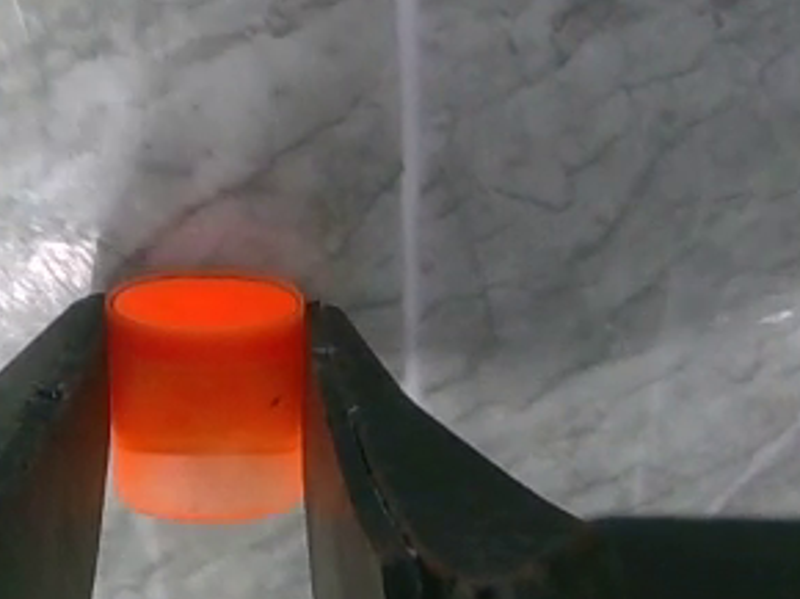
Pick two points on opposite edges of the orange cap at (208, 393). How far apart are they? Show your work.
Actual size: about 3.3 cm
Edges: (208, 274), (208, 520)
Apparent size = 520 - 274 = 246 px
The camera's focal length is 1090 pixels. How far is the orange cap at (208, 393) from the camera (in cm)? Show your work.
Depth = focal length * actual size / apparent size = 1090 * 3.3 / 246 = 14.6 cm
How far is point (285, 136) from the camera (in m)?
0.140
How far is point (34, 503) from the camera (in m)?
0.089
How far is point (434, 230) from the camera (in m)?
0.144
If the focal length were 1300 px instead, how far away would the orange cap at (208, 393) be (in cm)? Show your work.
Depth = focal length * actual size / apparent size = 1300 * 3.3 / 246 = 17.4 cm
